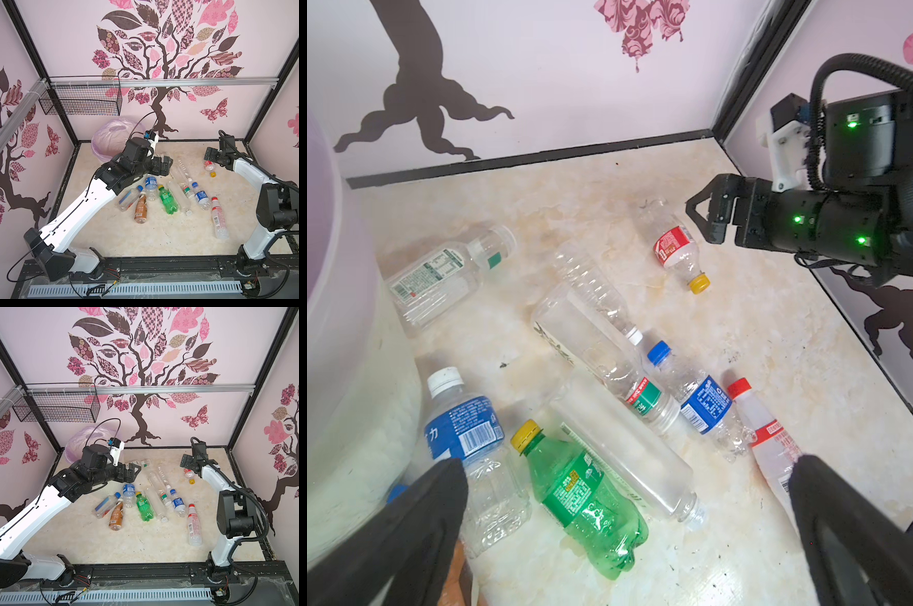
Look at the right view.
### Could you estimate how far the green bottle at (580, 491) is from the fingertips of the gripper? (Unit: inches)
10.8

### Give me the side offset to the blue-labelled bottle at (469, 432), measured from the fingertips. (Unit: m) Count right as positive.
-0.144

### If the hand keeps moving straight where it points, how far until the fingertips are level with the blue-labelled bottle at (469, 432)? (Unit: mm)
170

